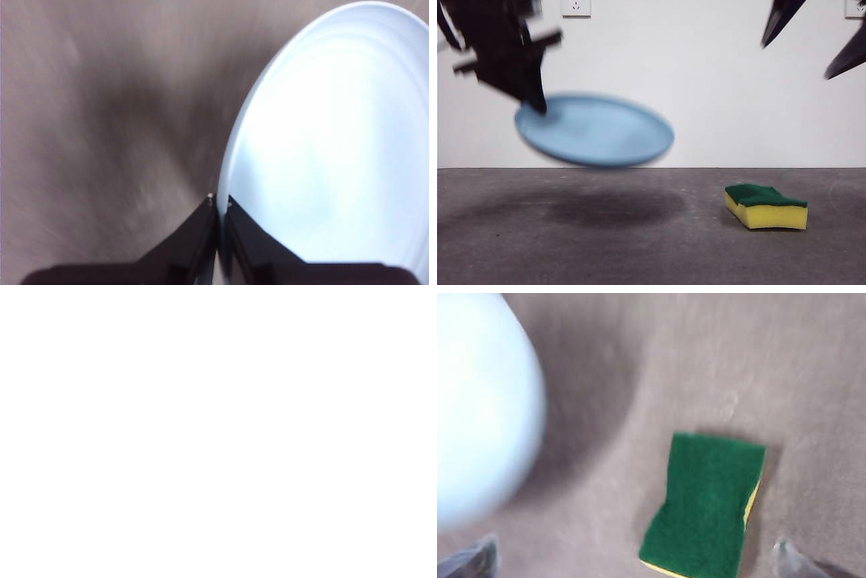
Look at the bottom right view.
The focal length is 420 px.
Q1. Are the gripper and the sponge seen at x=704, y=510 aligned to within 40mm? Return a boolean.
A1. false

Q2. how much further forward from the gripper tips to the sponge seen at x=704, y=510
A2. Roughly 144mm ahead of the tips.

